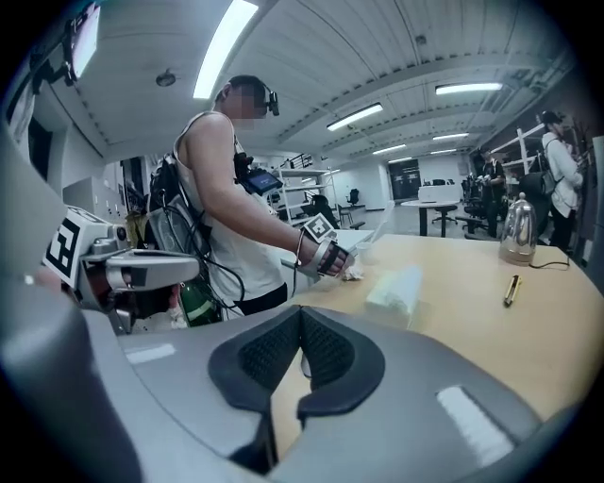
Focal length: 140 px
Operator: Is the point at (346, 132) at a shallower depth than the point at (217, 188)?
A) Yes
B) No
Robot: B)
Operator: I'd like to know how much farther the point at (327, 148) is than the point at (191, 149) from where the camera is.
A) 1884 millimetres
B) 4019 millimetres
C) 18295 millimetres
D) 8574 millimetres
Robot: B)
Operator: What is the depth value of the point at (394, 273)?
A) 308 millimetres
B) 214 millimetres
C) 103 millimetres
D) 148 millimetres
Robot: A)
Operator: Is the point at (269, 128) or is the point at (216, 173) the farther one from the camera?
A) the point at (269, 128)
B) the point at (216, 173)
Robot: A)
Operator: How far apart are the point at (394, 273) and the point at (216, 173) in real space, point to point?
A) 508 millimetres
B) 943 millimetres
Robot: A)
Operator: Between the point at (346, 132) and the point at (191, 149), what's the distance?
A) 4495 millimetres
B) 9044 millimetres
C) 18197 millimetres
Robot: A)
